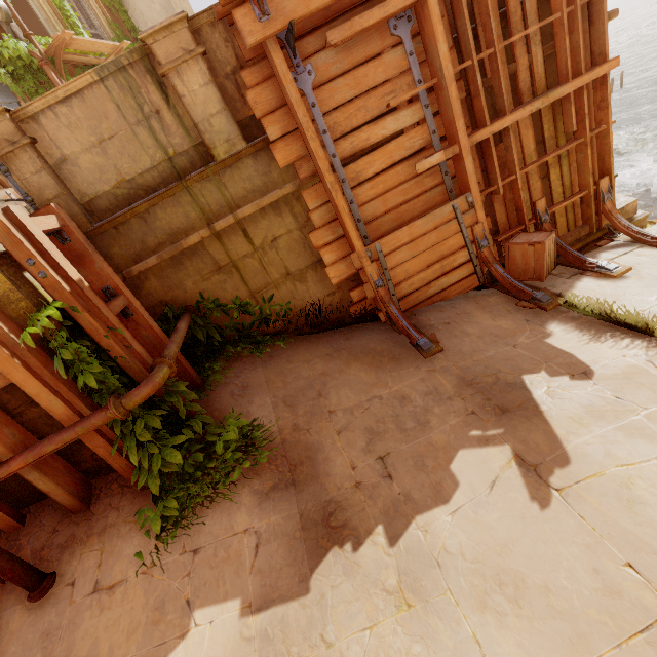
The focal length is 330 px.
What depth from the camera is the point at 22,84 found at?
8555 mm

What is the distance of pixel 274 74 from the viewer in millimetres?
4188

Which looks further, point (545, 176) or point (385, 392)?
point (545, 176)

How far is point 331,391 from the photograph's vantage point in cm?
435

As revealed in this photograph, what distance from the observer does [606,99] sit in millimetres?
5172

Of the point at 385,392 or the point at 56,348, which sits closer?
the point at 56,348

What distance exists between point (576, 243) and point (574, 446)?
4745 millimetres

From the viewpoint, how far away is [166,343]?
4.24 metres

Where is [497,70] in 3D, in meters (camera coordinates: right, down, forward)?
(2.40, -3.67, 4.66)

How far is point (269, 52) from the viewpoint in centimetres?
391

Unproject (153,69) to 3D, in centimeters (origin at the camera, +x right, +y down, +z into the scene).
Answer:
(-219, -324, 410)

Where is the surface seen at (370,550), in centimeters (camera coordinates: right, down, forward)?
(34, 182, 270)

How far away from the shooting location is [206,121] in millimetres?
4328

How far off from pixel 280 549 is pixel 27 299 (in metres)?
3.20

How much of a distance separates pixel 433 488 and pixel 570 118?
597cm

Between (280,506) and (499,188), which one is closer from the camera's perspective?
(280,506)

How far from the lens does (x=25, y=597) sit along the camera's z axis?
3084 mm

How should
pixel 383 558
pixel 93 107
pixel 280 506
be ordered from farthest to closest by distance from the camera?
pixel 93 107 → pixel 280 506 → pixel 383 558

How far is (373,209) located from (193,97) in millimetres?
2822

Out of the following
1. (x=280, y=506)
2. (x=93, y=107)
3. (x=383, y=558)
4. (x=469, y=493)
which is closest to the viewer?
(x=383, y=558)

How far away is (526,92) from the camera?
199 inches

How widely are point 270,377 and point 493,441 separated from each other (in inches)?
114

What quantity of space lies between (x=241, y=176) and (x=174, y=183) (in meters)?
0.93
